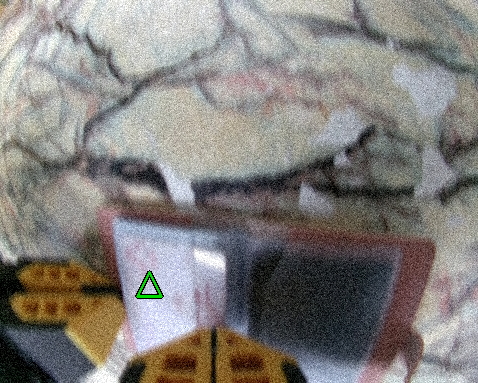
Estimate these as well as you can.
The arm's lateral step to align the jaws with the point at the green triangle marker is 3.5 cm to the left.
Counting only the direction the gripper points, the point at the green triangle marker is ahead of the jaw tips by 2.3 cm.
